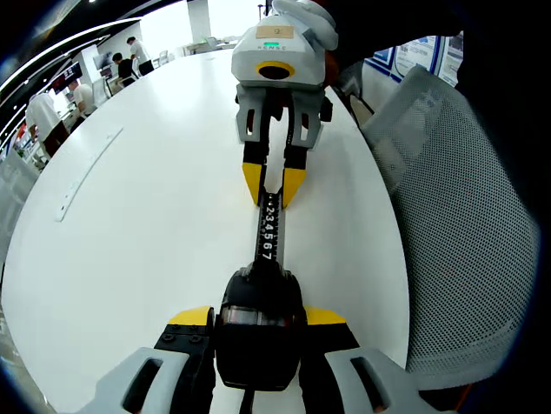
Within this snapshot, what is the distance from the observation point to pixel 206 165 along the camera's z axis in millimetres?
241

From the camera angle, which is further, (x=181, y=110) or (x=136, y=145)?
(x=181, y=110)

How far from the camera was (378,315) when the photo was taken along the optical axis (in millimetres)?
138

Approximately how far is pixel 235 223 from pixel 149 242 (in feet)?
0.359

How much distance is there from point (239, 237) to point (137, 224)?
141mm

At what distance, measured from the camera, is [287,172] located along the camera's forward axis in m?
0.184

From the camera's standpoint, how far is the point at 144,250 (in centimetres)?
17.0

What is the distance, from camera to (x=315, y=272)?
16.5 centimetres

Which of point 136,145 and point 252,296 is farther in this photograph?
point 136,145

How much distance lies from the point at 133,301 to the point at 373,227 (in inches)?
11.23

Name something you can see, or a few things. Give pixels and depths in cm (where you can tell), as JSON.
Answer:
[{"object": "white power strip", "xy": [88, 171]}, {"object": "black tape measure case", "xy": [259, 324], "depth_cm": 7.5}]

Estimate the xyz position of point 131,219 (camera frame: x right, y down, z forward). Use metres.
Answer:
(-0.194, 0.014, 0.193)

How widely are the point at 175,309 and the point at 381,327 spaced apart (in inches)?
8.00

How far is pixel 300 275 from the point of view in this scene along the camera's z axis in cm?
16.3

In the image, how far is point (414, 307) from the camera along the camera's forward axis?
143 mm

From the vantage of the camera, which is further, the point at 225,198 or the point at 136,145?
the point at 136,145

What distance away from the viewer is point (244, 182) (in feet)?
0.733

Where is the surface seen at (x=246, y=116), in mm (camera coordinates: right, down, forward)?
(-29, -92, 171)
